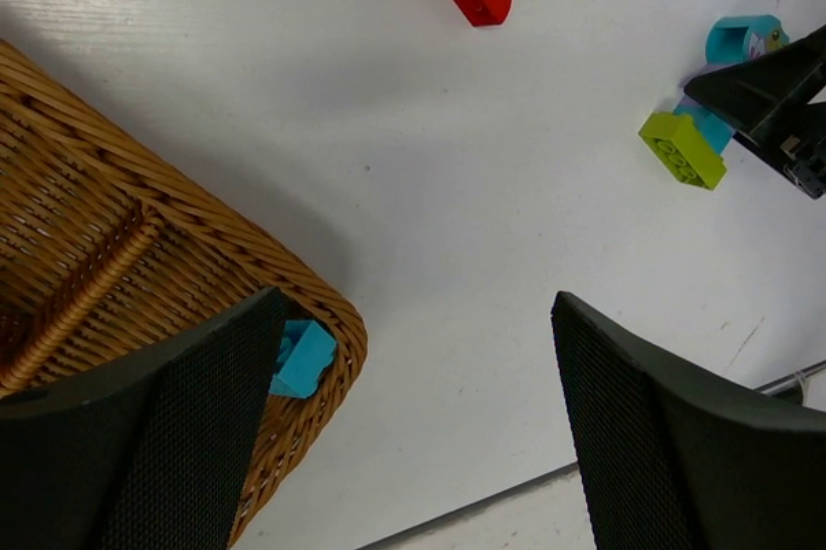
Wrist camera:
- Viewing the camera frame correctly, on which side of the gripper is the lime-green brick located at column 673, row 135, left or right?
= right
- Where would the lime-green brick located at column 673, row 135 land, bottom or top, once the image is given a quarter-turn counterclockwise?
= top
